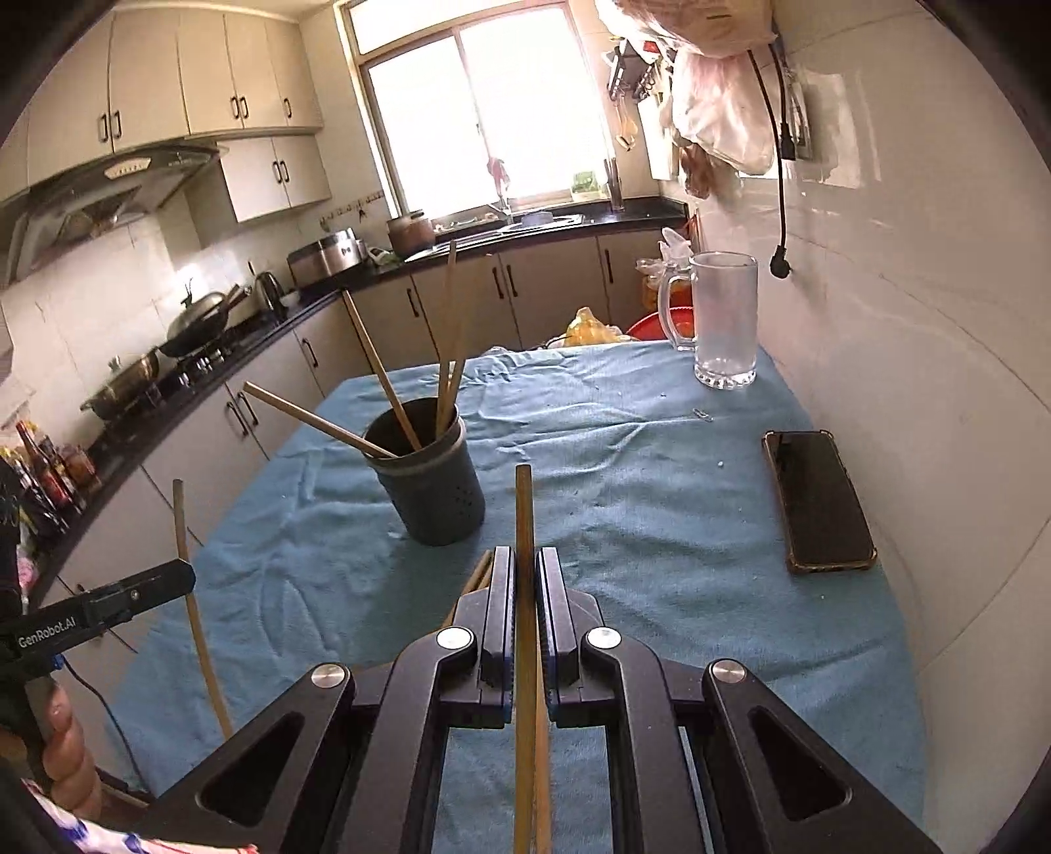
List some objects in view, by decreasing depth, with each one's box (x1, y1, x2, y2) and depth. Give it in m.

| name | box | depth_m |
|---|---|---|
| brown cooking pot | [388, 210, 436, 260] | 1.658 |
| black electric kettle | [249, 263, 288, 322] | 1.554 |
| silver rice cooker | [287, 229, 368, 288] | 1.460 |
| white plastic bag | [659, 227, 693, 263] | 1.019 |
| clear glass mug | [658, 252, 758, 389] | 0.404 |
| dark gray plastic cup | [364, 397, 485, 546] | 0.294 |
| black smartphone | [763, 431, 877, 573] | 0.237 |

